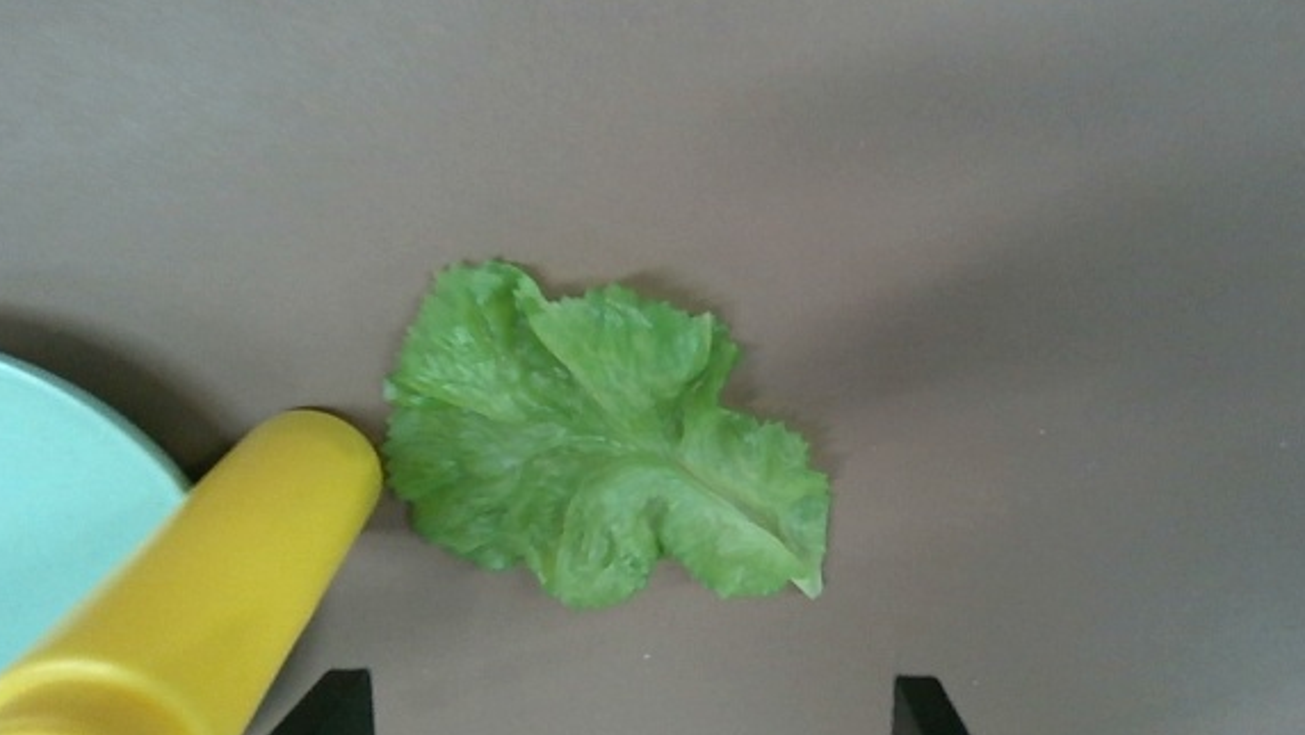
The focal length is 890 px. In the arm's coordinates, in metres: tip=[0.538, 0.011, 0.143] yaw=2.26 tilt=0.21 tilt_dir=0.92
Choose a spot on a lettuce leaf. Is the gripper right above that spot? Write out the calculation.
Lettuce leaf: at (564, 443)
Where the gripper would land: (641, 424)
Offset right in the picture ≈ -0.026 m
Offset up in the picture ≈ -0.008 m
Picture right, in the arm's axes = (cos(yaw), sin(yaw)) = (cos(2.26), sin(2.26)) = (-0.636, 0.772)
Picture up, in the arm's axes = (-sin(yaw), cos(yaw)) = (-0.772, -0.636)
Move = offset right × picture right + offset up × picture up = -0.026 × (-0.636, 0.772) + (-0.008) × (-0.772, -0.636) = (0.023, -0.015) m
Target = tip + move = (0.538, 0.011) + (0.023, -0.015) = (0.561, -0.004) m
Length of the move = √(0.023² + (-0.015)²) = 0.027 m
Lined up (within 0.02 m)? 0.027 ≥ 0.02, so no
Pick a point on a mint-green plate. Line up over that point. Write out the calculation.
Mint-green plate: at (67, 485)
Where the gripper would land: (641, 424)
Offset right in the picture ≈ -0.194 m
Offset up in the picture ≈ -0.019 m
Picture right, in the arm's axes = (cos(yaw), sin(yaw)) = (cos(2.26), sin(2.26)) = (-0.636, 0.772)
Picture up, in the arm's axes = (-sin(yaw), cos(yaw)) = (-0.772, -0.636)
Move = offset right × picture right + offset up × picture up = -0.194 × (-0.636, 0.772) + (-0.019) × (-0.772, -0.636) = (0.138, -0.138) m
Target = tip + move = (0.538, 0.011) + (0.138, -0.138) = (0.676, -0.127) m
Length of the move = √(0.138² + (-0.138)²) = 0.195 m
Lined up before the move (within 0.02 m)? 0.195 ≥ 0.02, so no
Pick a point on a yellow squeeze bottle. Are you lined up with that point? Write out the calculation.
Yellow squeeze bottle: at (138, 699)
Where the gripper would land: (641, 424)
Offset right in the picture ≈ -0.098 m
Offset up in the picture ≈ -0.005 m
Picture right, in the arm's axes = (cos(yaw), sin(yaw)) = (cos(2.26), sin(2.26)) = (-0.636, 0.772)
Picture up, in the arm's axes = (-sin(yaw), cos(yaw)) = (-0.772, -0.636)
Move = offset right × picture right + offset up × picture up = -0.098 × (-0.636, 0.772) + (-0.005) × (-0.772, -0.636) = (0.066, -0.072) m
Target = tip + move = (0.538, 0.011) + (0.066, -0.072) = (0.604, -0.061) m
Length of the move = √(0.066² + (-0.072)²) = 0.098 m
Lined up (within 0.02 m)? 0.098 ≥ 0.02, so no
